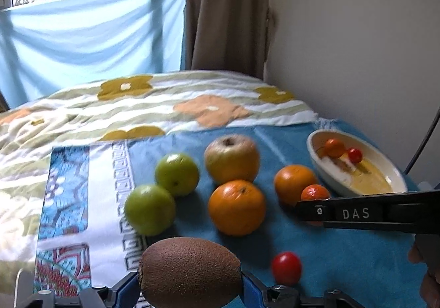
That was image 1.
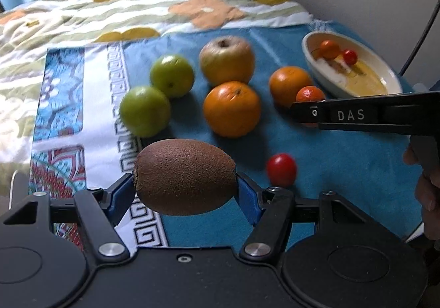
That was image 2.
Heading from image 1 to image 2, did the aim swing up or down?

Down.

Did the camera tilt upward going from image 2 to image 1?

Yes.

